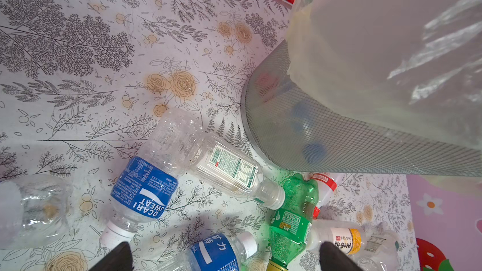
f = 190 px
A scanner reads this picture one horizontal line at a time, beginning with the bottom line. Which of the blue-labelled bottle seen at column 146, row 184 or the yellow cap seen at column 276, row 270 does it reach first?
the yellow cap
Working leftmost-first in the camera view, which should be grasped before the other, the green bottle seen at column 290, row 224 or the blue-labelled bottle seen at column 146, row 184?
the blue-labelled bottle
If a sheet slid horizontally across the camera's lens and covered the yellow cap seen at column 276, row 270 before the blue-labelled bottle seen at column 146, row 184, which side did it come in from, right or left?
right
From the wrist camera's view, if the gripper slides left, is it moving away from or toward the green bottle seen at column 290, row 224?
away from
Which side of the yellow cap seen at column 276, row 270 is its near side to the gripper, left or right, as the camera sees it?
left
